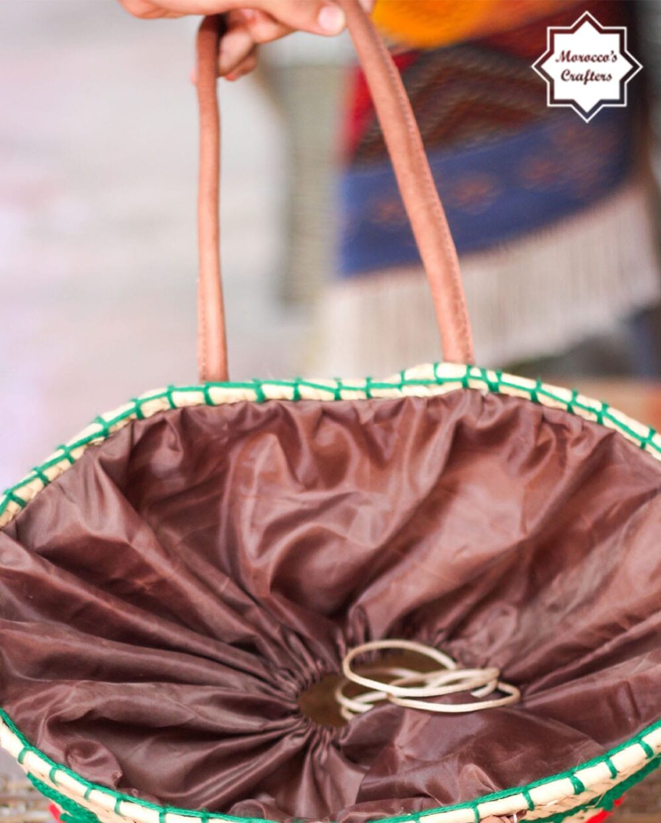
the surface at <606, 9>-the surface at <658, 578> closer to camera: surface at <658, 578>
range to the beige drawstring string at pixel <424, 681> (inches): 31.2
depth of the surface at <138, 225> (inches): 37.2
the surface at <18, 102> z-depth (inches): 36.0
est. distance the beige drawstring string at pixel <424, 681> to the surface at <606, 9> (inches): 17.8
